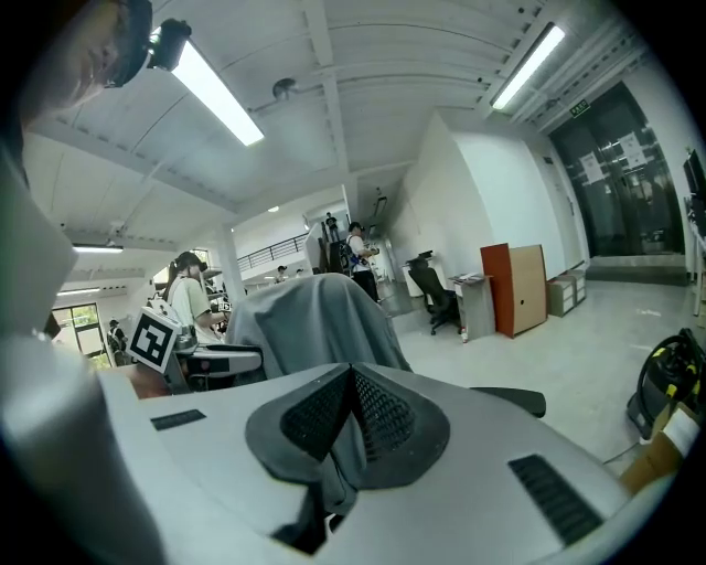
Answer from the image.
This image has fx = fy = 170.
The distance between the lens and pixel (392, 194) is 4.01 m.
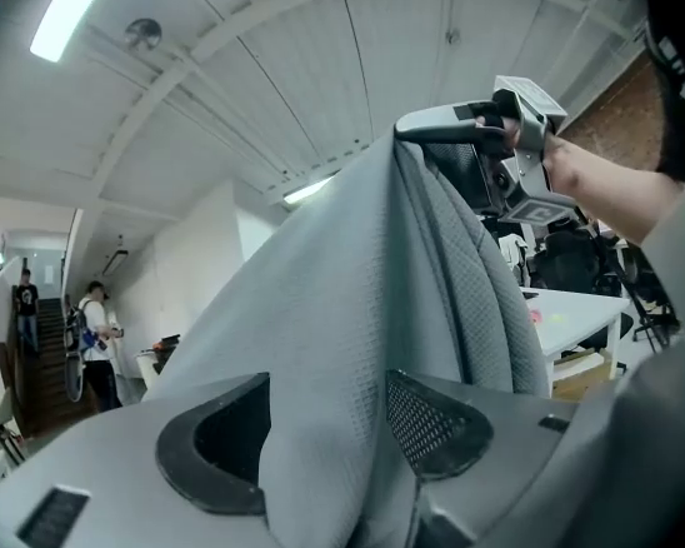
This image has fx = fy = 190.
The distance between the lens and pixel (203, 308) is 2.04 m.
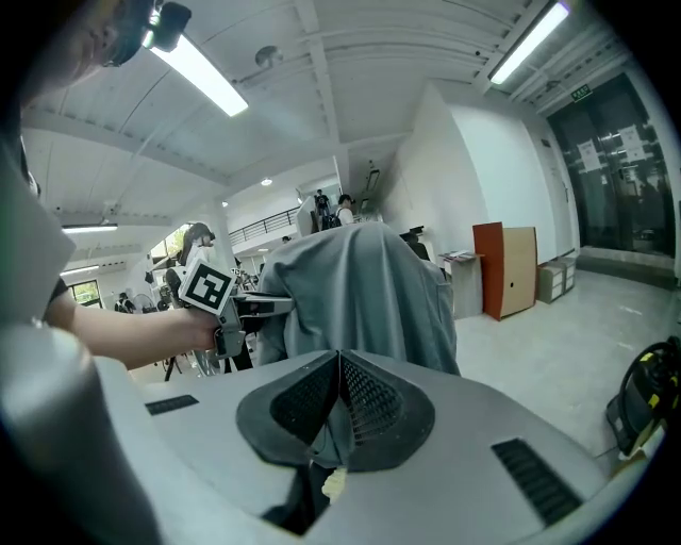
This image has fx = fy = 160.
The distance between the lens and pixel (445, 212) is 2.01 m.
